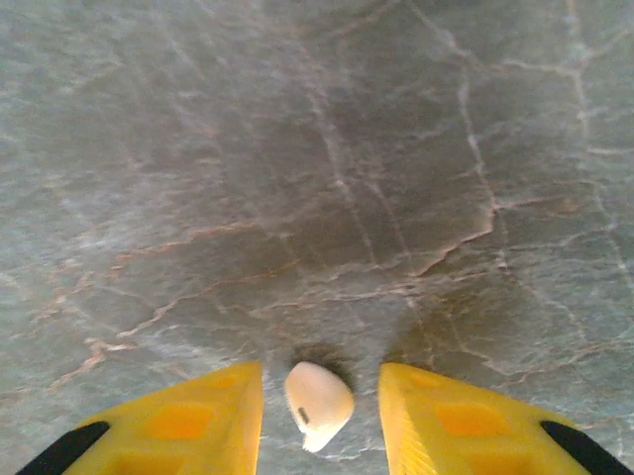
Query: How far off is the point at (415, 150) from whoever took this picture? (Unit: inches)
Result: 2.4
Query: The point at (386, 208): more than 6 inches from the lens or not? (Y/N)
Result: N.
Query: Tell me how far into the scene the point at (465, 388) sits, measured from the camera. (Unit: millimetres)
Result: 75
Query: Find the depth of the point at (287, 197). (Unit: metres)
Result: 0.069
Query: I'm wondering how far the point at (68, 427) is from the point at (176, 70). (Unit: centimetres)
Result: 14.1
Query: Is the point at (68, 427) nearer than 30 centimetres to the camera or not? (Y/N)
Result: Y.
